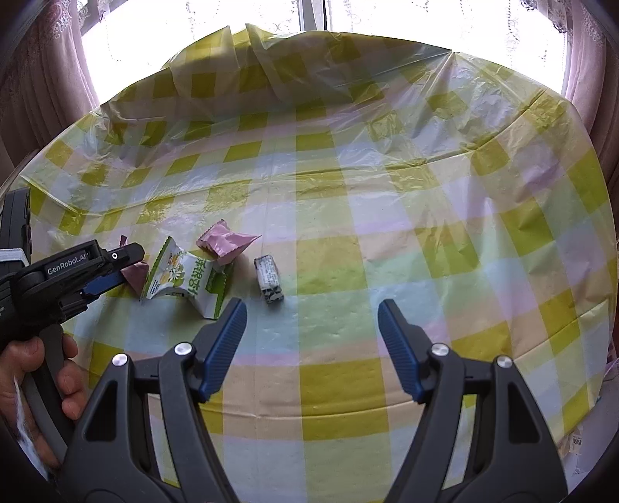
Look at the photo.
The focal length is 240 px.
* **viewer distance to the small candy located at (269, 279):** 173 millimeters
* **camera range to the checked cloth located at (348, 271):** 193 millimeters
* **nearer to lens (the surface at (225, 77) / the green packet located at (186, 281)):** The green packet located at (186, 281)
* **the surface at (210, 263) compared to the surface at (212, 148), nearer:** The surface at (210, 263)
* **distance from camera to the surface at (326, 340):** 158 millimeters
